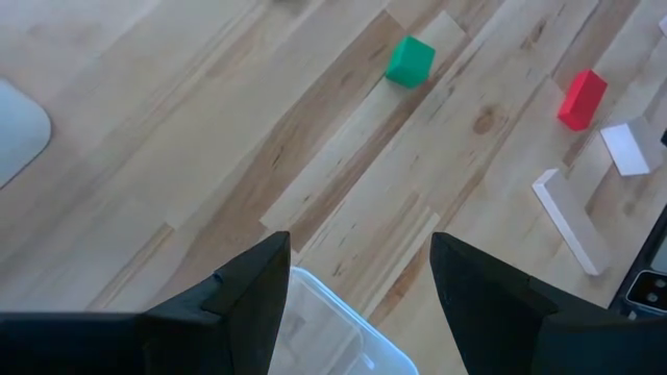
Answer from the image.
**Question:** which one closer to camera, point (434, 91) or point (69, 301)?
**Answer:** Point (69, 301)

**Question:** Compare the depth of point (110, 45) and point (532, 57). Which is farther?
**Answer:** Point (532, 57)

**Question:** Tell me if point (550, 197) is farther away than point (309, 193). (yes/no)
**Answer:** Yes

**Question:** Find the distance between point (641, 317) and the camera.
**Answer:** 362mm

